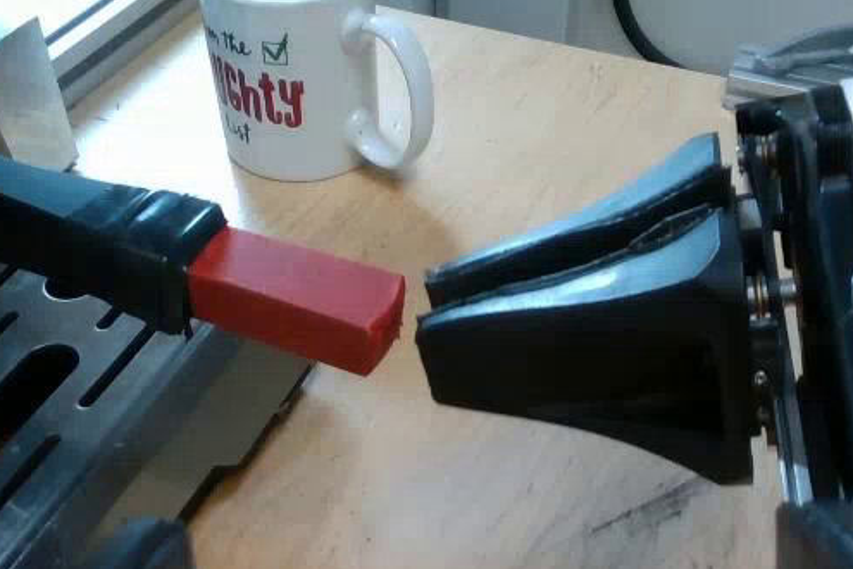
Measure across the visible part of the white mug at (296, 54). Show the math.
Actual size ≈ 9.8 cm
Edges: (213, 69), (412, 34)
Apparent size = sqrt((412 - 213)^2 + (69 - 34)^2) = 202 px
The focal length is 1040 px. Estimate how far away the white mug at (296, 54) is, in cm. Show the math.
Depth = focal length * actual size / apparent size = 1040 * 9.8 / 202 = 50.5 cm
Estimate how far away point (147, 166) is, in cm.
53.1
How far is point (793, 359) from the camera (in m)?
0.204
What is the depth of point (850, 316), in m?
0.178
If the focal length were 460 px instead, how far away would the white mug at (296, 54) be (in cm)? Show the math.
Depth = focal length * actual size / apparent size = 460 * 9.8 / 202 = 22.3 cm
